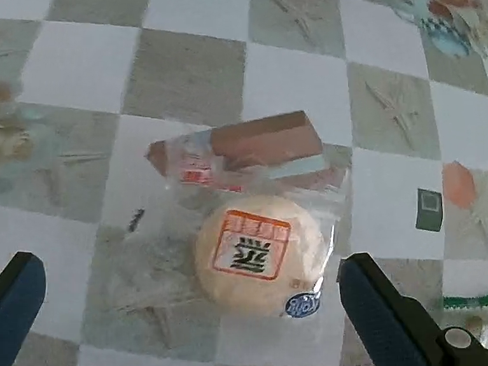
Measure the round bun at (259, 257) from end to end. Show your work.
Real size ≈ 4.8 cm
Endpoints: (249, 312), (271, 196)
Apparent size = sqrt((271 - 249)^2 + (312 - 196)^2) = 118 px
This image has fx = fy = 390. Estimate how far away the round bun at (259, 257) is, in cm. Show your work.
Depth = focal length * real size / apparent size = 390 * 4.8 / 118 = 15.9 cm
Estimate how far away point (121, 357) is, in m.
0.168
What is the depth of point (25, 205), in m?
0.192
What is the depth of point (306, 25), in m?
0.243
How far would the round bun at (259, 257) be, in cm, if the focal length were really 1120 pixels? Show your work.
Depth = focal length * real size / apparent size = 1120 * 4.8 / 118 = 45.6 cm
